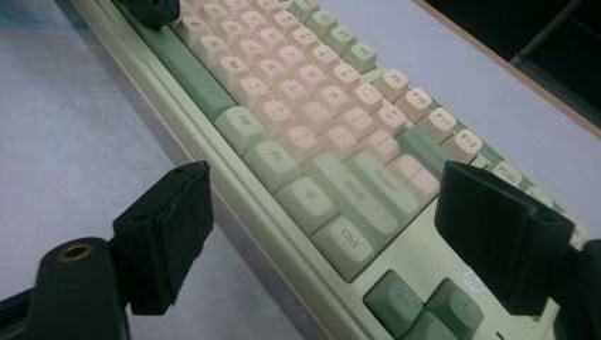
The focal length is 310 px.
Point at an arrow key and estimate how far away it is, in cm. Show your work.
Position in the image: (417, 301)
Edge pixels: (379, 320), (410, 289)
Size in pixels = sqrt((410 - 379)**2 + (320 - 289)**2) = 44 px
Real size ~ 1.7 cm
Depth = focal length * real size / size in pixels = 310 * 1.7 / 44 = 12.0 cm
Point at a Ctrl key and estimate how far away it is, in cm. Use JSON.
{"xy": [345, 241], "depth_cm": 12.2}
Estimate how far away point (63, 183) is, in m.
0.13
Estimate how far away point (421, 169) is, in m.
0.16
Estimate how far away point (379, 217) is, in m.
0.13
